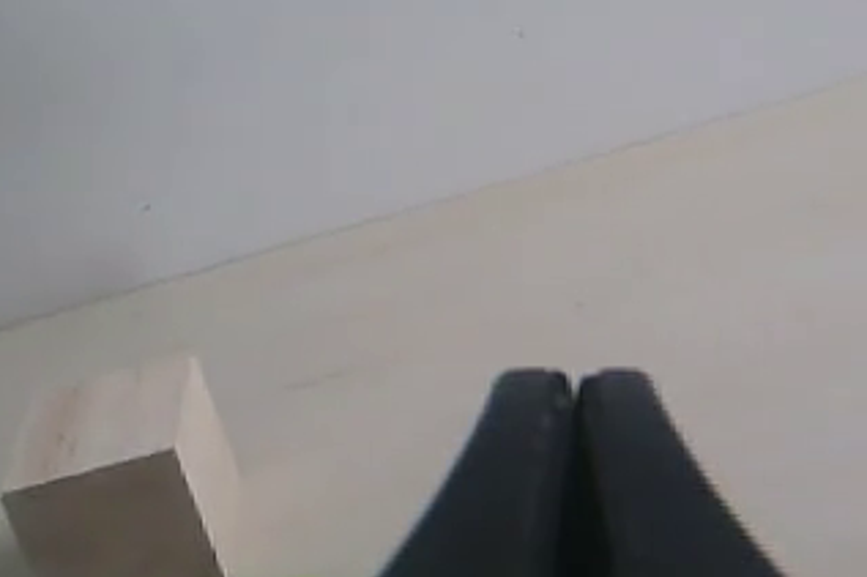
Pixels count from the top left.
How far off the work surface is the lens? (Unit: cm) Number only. 30.4
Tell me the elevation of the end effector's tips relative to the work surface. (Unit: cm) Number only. 22.9
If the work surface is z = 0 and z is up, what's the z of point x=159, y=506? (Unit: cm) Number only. 3.8
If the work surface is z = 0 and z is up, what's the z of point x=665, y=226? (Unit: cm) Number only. 0.0
